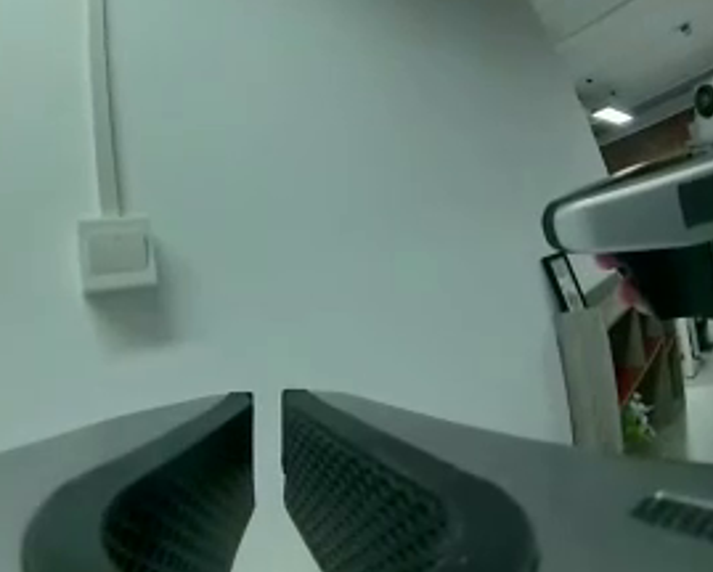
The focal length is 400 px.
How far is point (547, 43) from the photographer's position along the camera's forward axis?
1.680 meters

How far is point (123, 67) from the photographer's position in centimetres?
44.8

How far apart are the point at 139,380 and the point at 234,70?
0.498 meters

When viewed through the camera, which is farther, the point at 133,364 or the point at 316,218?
the point at 316,218

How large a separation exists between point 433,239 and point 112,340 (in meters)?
0.616

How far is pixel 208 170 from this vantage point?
52.3 centimetres

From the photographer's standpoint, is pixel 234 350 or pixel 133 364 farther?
pixel 234 350

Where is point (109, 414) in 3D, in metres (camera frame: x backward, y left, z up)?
(-0.413, 0.278, -0.163)

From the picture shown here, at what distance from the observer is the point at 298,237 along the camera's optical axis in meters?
0.610

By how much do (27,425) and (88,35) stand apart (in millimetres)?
528

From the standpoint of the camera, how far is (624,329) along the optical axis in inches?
48.67

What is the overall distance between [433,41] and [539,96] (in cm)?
63.5

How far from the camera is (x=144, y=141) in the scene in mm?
465

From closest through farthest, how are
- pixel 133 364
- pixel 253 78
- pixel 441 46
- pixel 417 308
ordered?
pixel 133 364 < pixel 253 78 < pixel 417 308 < pixel 441 46

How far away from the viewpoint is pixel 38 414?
36.0 centimetres

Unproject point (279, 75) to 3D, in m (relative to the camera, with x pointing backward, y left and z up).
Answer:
(-0.630, 0.126, 0.370)

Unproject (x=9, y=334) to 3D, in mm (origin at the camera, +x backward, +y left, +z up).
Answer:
(-345, 375, -73)

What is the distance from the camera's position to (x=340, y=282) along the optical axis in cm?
65.3

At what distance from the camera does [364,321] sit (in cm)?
67.5

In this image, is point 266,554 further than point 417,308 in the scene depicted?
No

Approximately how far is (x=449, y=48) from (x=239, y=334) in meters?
0.995

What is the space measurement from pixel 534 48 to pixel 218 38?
1.520 m

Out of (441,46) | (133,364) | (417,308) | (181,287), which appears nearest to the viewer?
(133,364)
